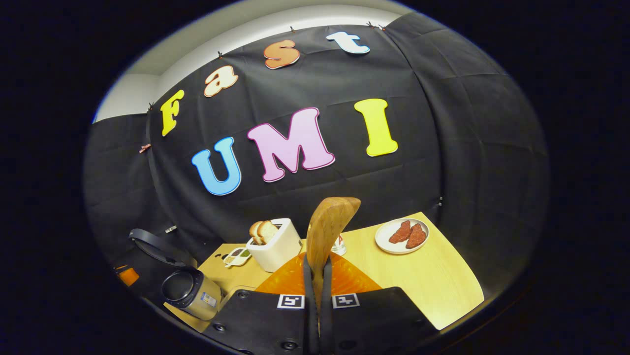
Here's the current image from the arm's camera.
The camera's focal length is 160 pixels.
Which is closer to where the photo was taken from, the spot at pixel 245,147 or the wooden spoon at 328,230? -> the wooden spoon at 328,230
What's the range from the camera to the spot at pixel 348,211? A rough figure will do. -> 11 cm
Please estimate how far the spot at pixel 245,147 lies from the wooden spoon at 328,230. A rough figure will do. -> 75 cm
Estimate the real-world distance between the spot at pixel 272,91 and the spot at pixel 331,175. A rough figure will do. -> 57 cm
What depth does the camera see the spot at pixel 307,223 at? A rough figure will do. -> 81 cm
